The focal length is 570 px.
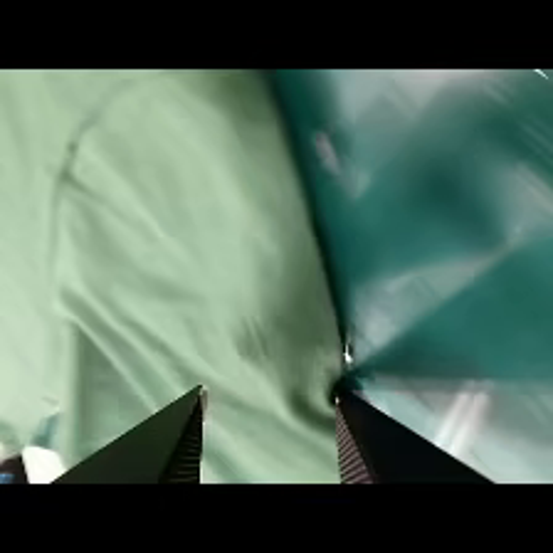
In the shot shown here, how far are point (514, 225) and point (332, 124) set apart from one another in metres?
0.041

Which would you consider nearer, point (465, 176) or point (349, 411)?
point (465, 176)

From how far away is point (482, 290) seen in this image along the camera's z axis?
0.120 m

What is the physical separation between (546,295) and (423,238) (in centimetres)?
2.6

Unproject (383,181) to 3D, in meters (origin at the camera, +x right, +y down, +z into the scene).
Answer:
(0.030, -0.026, 0.117)

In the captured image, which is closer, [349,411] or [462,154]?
[462,154]

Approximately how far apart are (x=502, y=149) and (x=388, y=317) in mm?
51

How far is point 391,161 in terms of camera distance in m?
0.113

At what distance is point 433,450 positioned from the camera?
11.8 centimetres

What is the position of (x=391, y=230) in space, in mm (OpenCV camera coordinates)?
(33, -17, 123)

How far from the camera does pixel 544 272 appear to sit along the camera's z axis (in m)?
0.109

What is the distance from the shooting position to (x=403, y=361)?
146 mm

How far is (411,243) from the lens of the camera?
0.123 meters

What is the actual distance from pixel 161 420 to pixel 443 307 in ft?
0.234

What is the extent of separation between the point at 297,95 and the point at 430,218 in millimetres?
37

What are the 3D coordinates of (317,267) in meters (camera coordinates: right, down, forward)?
(0.019, -0.010, 0.141)

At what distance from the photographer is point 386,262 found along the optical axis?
0.130 metres

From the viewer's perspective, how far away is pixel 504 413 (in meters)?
0.138

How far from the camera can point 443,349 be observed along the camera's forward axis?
0.448ft
